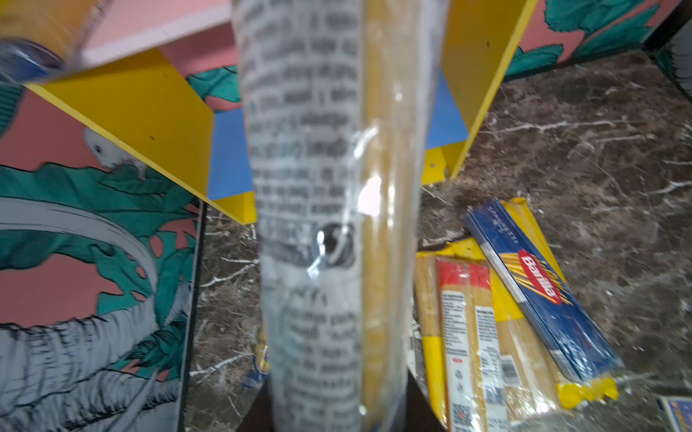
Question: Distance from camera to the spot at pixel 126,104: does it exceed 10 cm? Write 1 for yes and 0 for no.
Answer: 1

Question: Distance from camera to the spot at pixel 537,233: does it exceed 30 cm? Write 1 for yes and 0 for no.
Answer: 1

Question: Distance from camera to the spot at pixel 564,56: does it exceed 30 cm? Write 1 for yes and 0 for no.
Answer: 1

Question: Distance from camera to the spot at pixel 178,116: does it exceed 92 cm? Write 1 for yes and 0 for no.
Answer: 0

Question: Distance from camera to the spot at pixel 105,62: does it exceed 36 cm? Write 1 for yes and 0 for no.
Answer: 0

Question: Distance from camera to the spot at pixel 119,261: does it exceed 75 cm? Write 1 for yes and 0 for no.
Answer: 0

